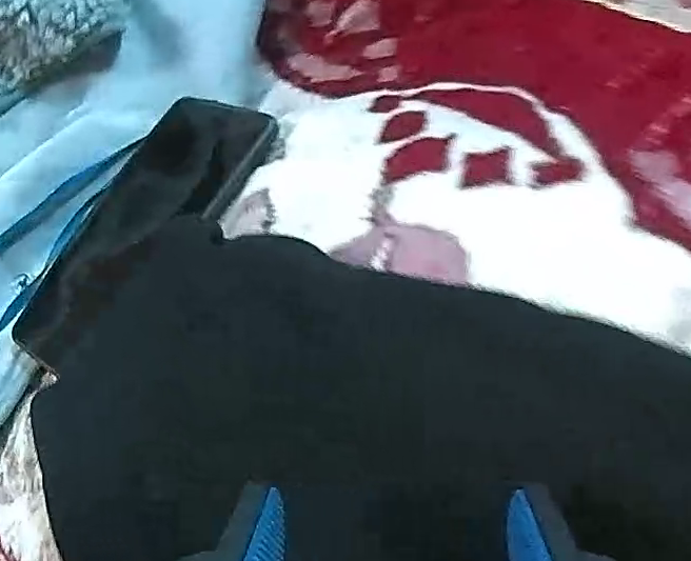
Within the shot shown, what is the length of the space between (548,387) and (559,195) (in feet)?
0.30

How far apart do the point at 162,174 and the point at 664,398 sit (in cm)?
26.5

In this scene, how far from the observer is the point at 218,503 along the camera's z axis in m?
0.17

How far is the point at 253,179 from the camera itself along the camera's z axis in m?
0.31

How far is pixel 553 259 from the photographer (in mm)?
204

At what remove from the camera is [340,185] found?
0.911ft

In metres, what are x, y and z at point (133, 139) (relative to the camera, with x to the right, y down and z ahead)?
(-0.118, -0.080, 0.344)

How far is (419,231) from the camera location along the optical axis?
24.1 cm

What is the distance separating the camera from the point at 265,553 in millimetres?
101

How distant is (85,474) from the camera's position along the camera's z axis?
0.20 meters

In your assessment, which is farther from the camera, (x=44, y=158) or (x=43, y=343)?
(x=44, y=158)

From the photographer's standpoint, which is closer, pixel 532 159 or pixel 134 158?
pixel 532 159

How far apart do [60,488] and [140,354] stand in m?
0.06

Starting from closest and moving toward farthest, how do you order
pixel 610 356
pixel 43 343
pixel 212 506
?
pixel 610 356, pixel 212 506, pixel 43 343

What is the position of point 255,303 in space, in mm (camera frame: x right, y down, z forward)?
(-29, 7, 211)

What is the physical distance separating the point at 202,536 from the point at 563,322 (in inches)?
4.53

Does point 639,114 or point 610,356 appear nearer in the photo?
point 610,356

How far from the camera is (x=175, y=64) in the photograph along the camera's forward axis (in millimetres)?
349

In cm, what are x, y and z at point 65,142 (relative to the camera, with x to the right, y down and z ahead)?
(-15.5, -7.8, 33.2)

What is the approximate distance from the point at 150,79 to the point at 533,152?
22.2 cm

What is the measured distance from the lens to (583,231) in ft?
0.67

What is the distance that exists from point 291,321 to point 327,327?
1.3 cm

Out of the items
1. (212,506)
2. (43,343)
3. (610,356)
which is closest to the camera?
(610,356)
